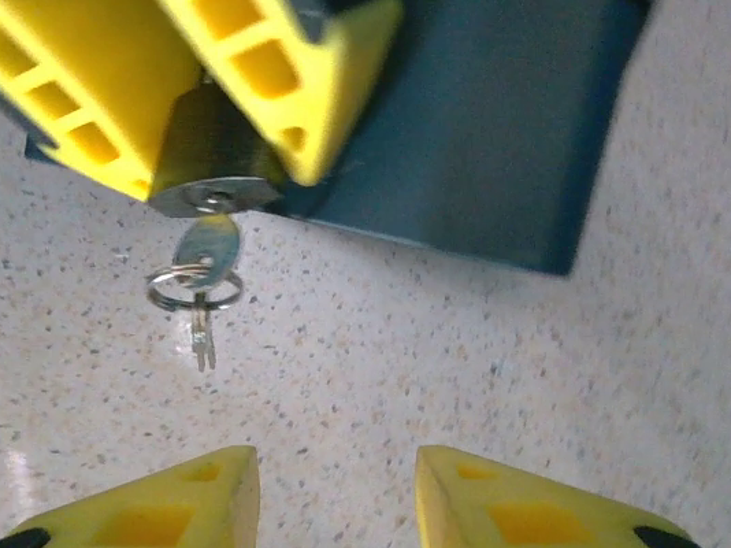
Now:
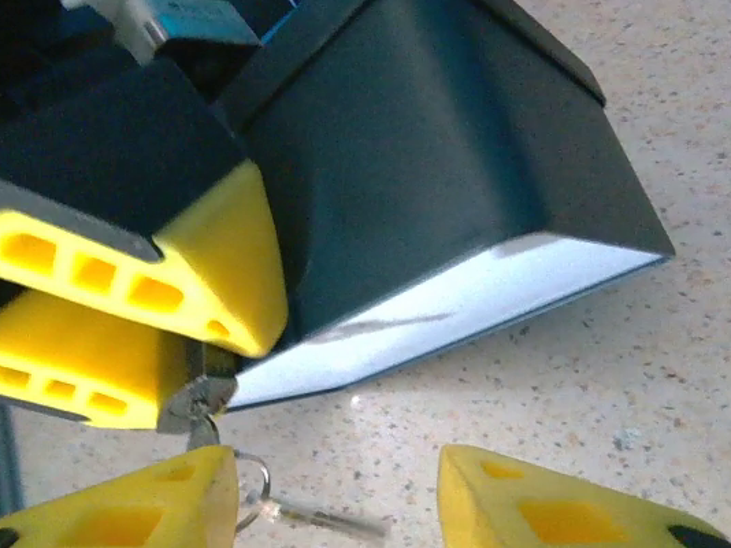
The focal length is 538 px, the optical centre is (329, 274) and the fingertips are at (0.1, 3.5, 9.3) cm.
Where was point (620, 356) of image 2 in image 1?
[525, 306]
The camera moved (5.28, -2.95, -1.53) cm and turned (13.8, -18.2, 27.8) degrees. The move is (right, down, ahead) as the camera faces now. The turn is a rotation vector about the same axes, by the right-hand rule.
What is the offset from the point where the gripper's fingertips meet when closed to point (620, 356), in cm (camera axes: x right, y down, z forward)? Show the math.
In image 1: (525, 306)
Lens distortion: small
With the camera's turn undone = (525, 306) rotated by (-13.8, 18.2, -27.8) degrees = (779, 289)
Disparity in x = 779 - 620 = 159 px
Pixels from centre = 779 - 329 = 450 px
Depth = (focal length * move right - pixels from centre * move ahead) / disparity = (538 * 5.28 - 450 * (-1.53)) / 159 = (2840.64 - (-688.5)) / 159 = 3529.14 / 159 = 22.2 cm
Right of the camera ~ 12.2 cm
Down from the camera ~ 3.5 cm
Offset = (right, down, depth) - fingertips = (12.2, 3.5, 22.2) - (0.1, 3.5, 9.3) = (12.1, 0.0, 12.9) cm
Between the fingers? no
